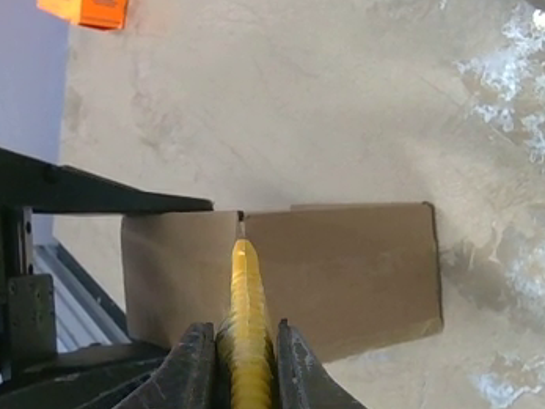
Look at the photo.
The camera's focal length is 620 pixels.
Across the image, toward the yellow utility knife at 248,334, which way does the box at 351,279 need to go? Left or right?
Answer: Left.
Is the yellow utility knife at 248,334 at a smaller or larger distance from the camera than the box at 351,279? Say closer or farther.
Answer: Closer.
